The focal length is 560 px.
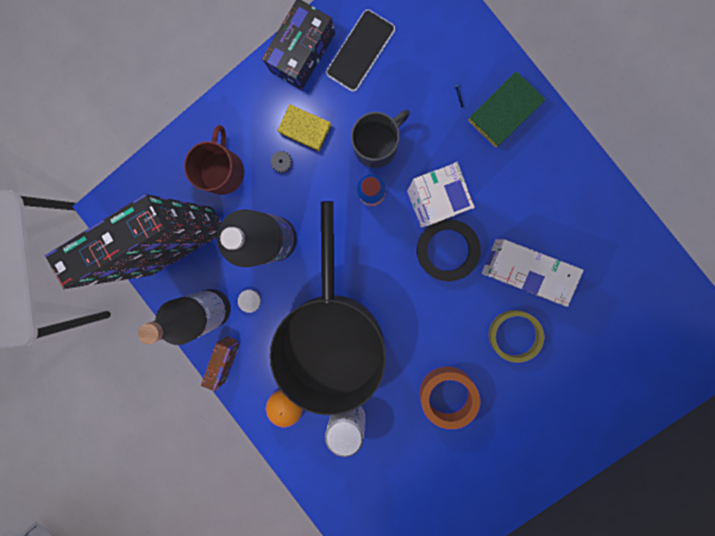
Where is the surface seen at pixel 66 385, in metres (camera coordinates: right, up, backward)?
(-1.063, -0.430, -1.957)

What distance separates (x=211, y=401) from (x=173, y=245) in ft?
3.85

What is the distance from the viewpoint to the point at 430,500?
1073 millimetres

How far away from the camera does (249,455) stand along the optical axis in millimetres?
1940

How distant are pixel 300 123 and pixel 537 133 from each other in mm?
430

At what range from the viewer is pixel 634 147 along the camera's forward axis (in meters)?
1.84

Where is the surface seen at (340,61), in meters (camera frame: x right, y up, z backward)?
(-0.032, 0.384, -1.031)

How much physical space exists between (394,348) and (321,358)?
5.48 inches

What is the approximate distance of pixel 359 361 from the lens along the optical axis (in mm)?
1061

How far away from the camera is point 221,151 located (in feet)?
3.45

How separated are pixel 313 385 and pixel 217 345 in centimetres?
20.3

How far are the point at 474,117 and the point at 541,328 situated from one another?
1.304ft

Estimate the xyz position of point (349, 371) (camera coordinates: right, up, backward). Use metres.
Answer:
(-0.017, -0.198, -1.063)

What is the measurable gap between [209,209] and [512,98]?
1.914ft

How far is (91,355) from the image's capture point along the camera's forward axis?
1.95 meters

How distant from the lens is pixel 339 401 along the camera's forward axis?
102.1cm

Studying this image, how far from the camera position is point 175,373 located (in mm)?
1937

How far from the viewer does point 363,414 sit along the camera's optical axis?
40.99 inches
